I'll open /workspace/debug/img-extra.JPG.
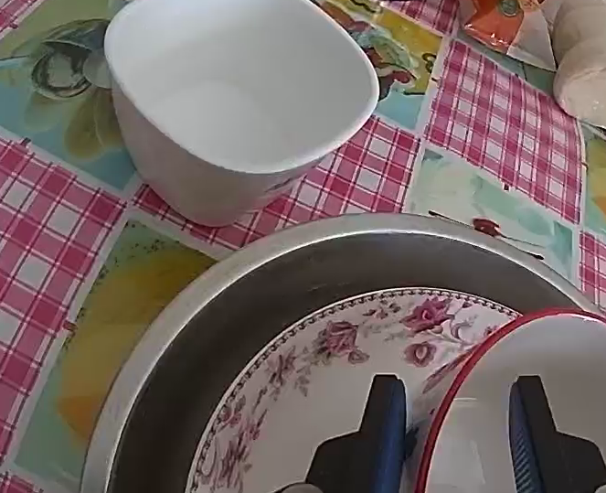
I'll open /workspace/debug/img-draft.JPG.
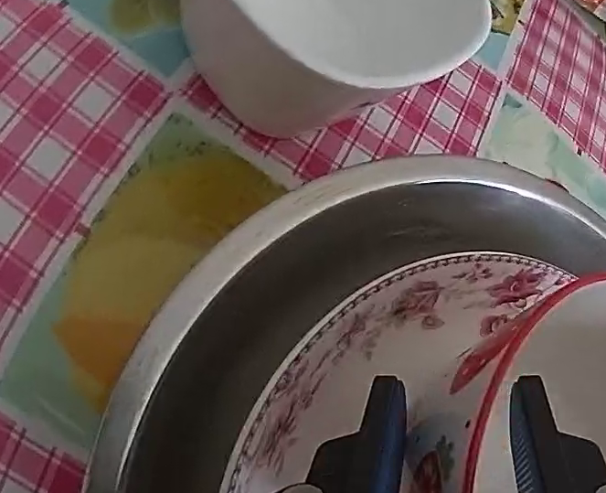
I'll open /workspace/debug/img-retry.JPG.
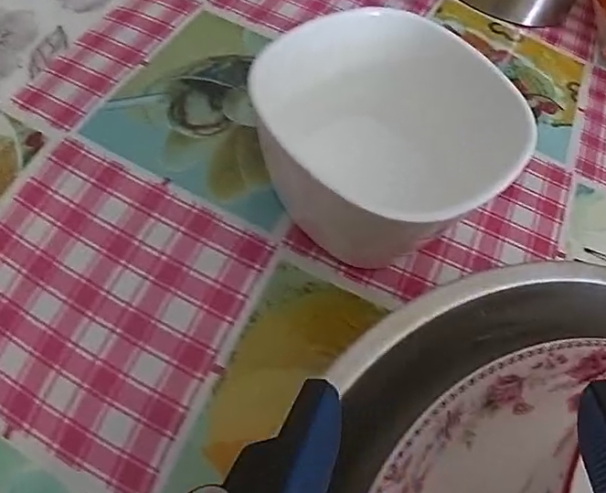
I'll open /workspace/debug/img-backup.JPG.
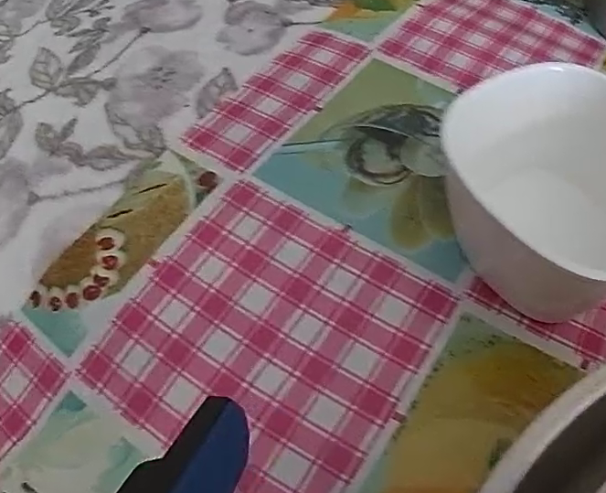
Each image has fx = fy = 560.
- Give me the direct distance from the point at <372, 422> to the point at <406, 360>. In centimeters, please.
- 3.0 cm.
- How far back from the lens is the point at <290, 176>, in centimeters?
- 27.9 cm.
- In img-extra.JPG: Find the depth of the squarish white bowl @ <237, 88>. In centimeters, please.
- 29.2 cm.
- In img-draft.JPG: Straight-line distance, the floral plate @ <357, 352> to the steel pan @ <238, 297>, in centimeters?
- 4.1 cm.
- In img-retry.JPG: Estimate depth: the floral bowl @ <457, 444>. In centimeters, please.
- 16.5 cm.
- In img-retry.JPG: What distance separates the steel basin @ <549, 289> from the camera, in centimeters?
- 17.7 cm.
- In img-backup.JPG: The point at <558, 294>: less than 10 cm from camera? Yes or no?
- No.
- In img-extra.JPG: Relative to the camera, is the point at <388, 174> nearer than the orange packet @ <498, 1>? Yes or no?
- Yes.
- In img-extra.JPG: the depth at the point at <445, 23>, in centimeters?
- 40.4 cm.
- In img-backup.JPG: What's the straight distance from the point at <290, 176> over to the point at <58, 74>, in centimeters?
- 19.6 cm.
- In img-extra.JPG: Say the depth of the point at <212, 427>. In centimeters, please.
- 14.9 cm.
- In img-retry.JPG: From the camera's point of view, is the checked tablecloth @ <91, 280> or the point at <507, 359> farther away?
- The checked tablecloth @ <91, 280>.
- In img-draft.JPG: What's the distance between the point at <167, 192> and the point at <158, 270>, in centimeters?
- 2.8 cm.
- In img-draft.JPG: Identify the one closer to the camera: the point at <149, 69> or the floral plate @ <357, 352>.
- The floral plate @ <357, 352>.
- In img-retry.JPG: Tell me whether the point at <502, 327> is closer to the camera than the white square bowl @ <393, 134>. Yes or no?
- Yes.
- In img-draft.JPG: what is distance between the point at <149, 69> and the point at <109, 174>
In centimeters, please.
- 4.5 cm.
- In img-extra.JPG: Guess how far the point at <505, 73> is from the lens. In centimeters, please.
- 39.9 cm.
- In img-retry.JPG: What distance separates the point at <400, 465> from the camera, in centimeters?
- 14.8 cm.
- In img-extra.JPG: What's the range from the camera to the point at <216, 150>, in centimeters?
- 26.9 cm.
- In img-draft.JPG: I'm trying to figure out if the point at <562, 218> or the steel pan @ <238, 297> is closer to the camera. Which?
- The steel pan @ <238, 297>.
